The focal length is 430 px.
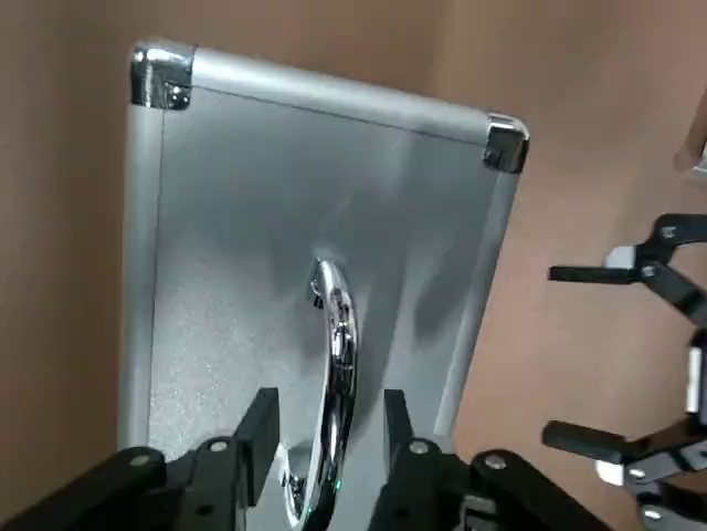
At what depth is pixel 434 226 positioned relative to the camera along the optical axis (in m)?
0.165

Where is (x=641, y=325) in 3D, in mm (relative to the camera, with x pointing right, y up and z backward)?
(275, -52, -409)

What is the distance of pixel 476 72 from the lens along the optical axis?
0.315 metres

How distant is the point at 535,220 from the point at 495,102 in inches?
4.03

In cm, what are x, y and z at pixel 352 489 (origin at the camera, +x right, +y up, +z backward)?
(-0.1, -10.1, -19.7)

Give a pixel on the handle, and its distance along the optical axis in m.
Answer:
(339,372), 0.134 m

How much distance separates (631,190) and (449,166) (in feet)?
0.959

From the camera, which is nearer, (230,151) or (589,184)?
(230,151)

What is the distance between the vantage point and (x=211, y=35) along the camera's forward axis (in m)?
0.277

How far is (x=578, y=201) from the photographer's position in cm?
36.0

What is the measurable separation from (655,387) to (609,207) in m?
0.206

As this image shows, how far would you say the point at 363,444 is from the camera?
190mm

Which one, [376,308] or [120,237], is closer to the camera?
[376,308]

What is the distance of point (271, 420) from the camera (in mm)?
138

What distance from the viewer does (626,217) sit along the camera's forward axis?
373mm

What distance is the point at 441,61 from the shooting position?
0.308m

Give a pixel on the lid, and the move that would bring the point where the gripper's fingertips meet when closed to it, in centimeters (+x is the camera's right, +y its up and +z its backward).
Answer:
(232,277), offset (-3.6, 4.9, 0.1)

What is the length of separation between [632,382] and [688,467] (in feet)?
0.936

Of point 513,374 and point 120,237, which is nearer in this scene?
point 120,237
